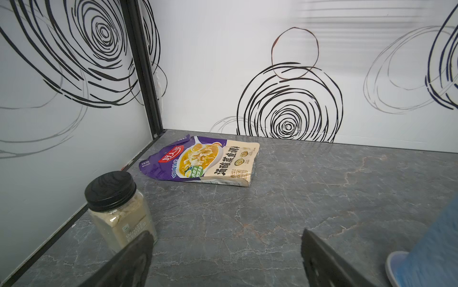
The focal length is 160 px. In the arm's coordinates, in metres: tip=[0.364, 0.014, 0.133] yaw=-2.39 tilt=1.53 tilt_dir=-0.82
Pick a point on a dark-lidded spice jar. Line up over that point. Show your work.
Dark-lidded spice jar: pixel (119, 205)
Spot straight below the gripper: below the picture
Offset right in the picture ~ -0.107 m
Offset up in the picture ~ 0.052 m
Picture right, in the arm's axes = (cos(yaw), sin(yaw)) = (cos(-2.39), sin(-2.39)) = (-0.731, -0.683)
Picture up, in the arm's axes = (-sin(yaw), cos(yaw)) = (0.683, -0.731)
Move = offset right * picture right + offset up * picture up = -0.107 * (-0.731, -0.683) + 0.052 * (0.683, -0.731) = (0.114, 0.035) m
Target = tip + move = (0.364, 0.014) + (0.114, 0.035) = (0.478, 0.049) m
Length of the move = sqrt(0.114**2 + 0.035**2) = 0.119 m
Lined up to begin with (within 0.02 m)? 0.119 >= 0.02, so no
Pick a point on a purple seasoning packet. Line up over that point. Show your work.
Purple seasoning packet: pixel (200, 160)
Spot straight below the gripper: below the picture
Offset right in the picture ~ -0.056 m
Offset up in the picture ~ 0.227 m
Picture right, in the arm's axes = (cos(yaw), sin(yaw)) = (cos(-2.39), sin(-2.39)) = (-0.731, -0.683)
Picture up, in the arm's axes = (-sin(yaw), cos(yaw)) = (0.683, -0.731)
Move = offset right * picture right + offset up * picture up = -0.056 * (-0.731, -0.683) + 0.227 * (0.683, -0.731) = (0.196, -0.128) m
Target = tip + move = (0.364, 0.014) + (0.196, -0.128) = (0.560, -0.114) m
Length of the move = sqrt(0.196**2 + (-0.128)**2) = 0.234 m
Lined up to begin with (within 0.02 m)? 0.234 >= 0.02, so no
